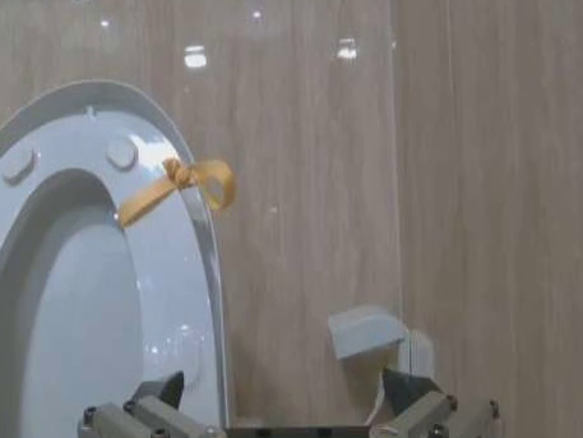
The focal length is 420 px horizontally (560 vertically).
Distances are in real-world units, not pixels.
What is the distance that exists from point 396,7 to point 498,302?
19.49 inches

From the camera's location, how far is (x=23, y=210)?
1.580 ft

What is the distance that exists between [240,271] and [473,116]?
0.422 meters

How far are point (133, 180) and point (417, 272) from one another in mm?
502

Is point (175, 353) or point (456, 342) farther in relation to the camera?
point (456, 342)

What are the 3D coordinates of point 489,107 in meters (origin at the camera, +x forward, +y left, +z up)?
(0.549, -0.251, 0.105)

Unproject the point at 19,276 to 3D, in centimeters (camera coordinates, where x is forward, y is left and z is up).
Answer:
(47.6, 32.8, -5.2)

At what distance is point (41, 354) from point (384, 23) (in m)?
0.720

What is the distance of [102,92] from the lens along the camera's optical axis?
55.1 centimetres

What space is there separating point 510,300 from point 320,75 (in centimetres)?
46.7

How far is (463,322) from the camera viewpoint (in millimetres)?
593

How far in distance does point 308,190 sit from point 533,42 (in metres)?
0.407

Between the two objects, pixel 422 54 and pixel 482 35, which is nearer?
pixel 482 35

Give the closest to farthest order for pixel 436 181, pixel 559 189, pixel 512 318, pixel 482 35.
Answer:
1. pixel 559 189
2. pixel 512 318
3. pixel 482 35
4. pixel 436 181

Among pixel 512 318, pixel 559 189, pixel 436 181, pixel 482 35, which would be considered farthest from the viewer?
pixel 436 181

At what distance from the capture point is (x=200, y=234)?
1.530ft

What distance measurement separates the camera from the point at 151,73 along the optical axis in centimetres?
80.2

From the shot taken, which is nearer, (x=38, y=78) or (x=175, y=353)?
(x=175, y=353)

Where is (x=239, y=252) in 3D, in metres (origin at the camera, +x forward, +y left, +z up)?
(0.762, 0.098, -0.047)

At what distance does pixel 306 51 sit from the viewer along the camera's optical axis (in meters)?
0.816

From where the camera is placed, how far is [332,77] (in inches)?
31.89

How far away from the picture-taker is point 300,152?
2.591ft

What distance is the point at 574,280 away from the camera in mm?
381
